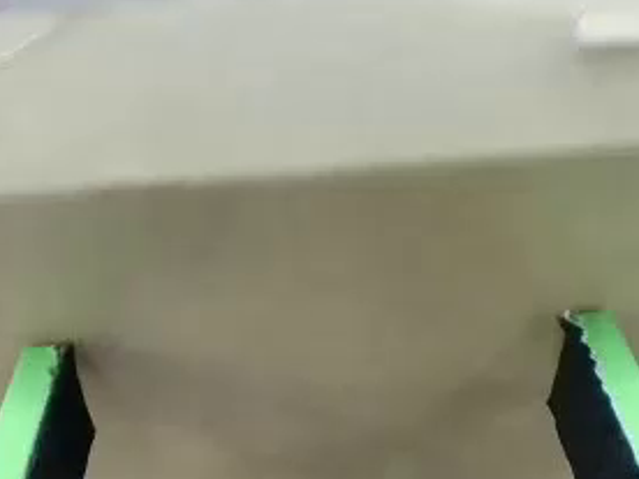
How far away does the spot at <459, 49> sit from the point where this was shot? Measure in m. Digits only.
0.109

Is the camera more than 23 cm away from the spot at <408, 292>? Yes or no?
No

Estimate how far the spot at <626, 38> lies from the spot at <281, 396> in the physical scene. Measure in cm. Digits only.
7.6

